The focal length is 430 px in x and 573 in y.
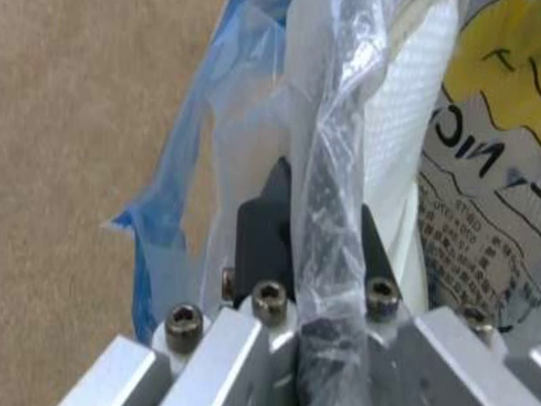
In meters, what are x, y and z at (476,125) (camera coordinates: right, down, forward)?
(0.125, -0.035, 0.258)

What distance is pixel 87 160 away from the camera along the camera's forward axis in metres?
0.452

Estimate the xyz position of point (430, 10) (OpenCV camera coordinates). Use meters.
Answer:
(0.069, -0.062, 0.182)

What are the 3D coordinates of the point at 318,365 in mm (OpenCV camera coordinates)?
(11, 28, 98)

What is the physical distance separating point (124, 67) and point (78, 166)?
10.8cm

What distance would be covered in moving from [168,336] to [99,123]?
0.418m

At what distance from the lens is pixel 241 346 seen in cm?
8.5

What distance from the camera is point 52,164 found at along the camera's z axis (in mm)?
440

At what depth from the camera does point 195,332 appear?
0.096 meters

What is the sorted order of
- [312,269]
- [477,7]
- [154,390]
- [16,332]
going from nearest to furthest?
1. [154,390]
2. [312,269]
3. [477,7]
4. [16,332]

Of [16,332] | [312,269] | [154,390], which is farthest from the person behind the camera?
[16,332]

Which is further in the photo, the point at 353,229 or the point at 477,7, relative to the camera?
the point at 477,7

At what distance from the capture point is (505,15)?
0.218 meters

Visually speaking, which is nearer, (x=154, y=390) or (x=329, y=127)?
(x=154, y=390)

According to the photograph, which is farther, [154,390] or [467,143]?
[467,143]

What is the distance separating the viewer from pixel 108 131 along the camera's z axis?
0.468 meters

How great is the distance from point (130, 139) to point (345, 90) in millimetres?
400

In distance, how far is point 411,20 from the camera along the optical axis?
6.87 inches

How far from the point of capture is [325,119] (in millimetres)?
115

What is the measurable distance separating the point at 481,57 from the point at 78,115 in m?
0.403

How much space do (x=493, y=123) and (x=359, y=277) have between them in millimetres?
193

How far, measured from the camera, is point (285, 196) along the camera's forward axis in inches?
5.37
